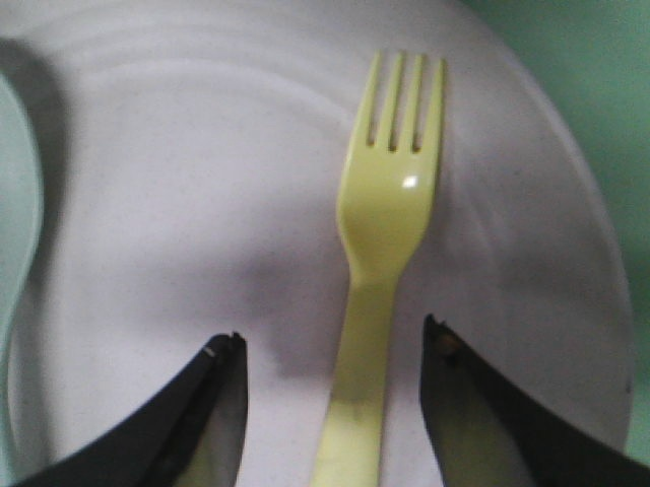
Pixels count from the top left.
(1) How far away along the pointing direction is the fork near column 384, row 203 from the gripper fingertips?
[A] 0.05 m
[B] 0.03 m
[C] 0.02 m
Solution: B
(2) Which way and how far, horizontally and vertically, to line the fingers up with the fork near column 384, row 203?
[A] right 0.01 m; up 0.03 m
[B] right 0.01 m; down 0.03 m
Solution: A
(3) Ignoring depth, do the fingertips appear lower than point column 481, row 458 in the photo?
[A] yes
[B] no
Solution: B
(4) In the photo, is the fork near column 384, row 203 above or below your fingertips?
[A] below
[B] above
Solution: B
